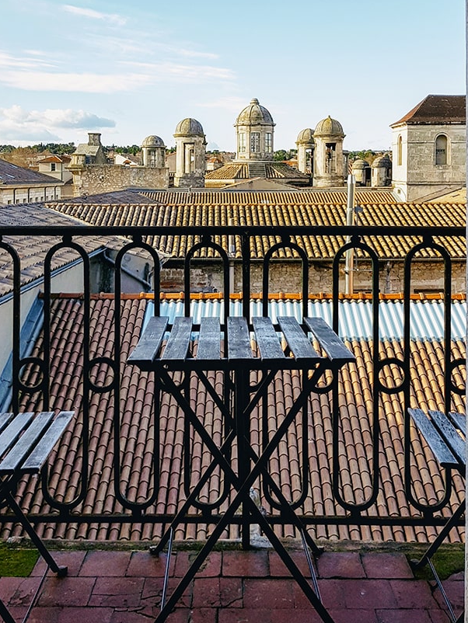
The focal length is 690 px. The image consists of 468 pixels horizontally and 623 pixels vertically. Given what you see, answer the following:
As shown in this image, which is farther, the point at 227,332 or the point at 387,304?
the point at 387,304

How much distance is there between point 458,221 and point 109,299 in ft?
50.6

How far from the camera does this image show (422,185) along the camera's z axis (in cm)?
4813

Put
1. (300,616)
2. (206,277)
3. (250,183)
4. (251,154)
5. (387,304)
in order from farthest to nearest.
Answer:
1. (251,154)
2. (250,183)
3. (206,277)
4. (387,304)
5. (300,616)

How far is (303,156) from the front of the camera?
199 feet

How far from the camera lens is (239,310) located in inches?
443

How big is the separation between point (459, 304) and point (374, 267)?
32.6ft

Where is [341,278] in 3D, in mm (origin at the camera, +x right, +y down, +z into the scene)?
(3818, -1173, 24470)

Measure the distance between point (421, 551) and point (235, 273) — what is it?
67.5 ft

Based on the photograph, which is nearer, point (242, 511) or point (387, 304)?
point (242, 511)

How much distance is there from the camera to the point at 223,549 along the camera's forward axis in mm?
2837

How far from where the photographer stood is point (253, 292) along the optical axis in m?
23.3

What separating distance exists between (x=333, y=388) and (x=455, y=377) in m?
8.98

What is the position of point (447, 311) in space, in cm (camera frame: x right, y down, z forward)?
(90, 0, 291)

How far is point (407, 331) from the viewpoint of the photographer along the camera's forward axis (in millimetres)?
3043

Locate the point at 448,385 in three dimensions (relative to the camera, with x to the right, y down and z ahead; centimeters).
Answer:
(90, 31, 290)

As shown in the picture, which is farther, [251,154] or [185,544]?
[251,154]

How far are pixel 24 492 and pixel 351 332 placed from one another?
5.86 meters

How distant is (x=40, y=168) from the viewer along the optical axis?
66.7 metres

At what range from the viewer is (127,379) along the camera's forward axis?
433 inches

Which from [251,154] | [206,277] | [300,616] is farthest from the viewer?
[251,154]

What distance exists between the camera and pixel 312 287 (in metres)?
23.6

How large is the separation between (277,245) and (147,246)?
54cm
